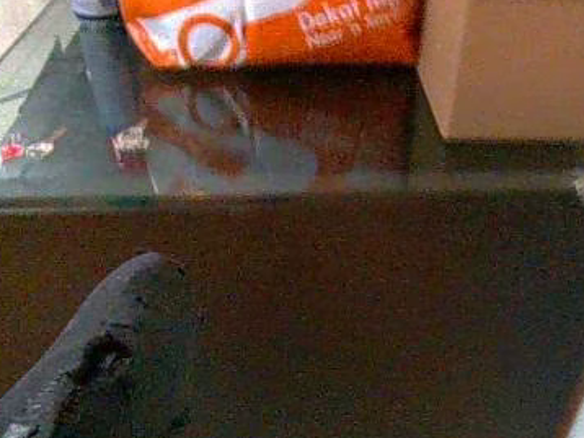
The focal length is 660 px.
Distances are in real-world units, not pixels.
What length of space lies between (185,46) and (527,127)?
1.029 ft

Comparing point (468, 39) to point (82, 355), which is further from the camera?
point (468, 39)

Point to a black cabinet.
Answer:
(269, 316)

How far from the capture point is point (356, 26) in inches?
23.65

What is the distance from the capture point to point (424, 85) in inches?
23.75

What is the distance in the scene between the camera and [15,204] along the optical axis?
493 mm

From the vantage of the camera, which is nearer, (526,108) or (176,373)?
(176,373)

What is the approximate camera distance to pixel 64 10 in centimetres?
78.2

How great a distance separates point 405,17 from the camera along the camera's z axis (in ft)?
1.98

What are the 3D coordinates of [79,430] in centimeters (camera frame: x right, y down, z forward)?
(-2.1, 2.1, 6.7)

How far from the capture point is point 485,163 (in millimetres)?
505

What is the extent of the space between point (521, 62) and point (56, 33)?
48.6 cm

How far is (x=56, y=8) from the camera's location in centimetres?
78.7

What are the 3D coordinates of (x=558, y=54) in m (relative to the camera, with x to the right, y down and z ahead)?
(0.200, -0.124, 0.483)

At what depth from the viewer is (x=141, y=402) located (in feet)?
0.26

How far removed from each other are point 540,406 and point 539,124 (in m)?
0.30

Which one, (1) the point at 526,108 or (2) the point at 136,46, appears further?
(2) the point at 136,46

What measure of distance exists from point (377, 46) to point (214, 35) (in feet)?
0.48
